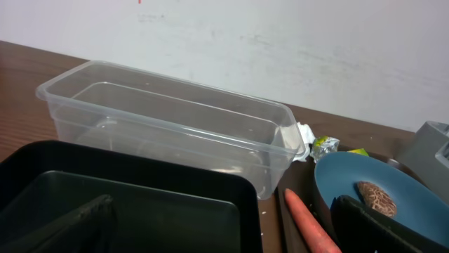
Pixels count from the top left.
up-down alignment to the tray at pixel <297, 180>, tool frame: Down by 169 millimeters.
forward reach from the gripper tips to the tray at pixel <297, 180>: 224 millimeters.
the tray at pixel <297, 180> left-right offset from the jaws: Right by 116 millimeters.
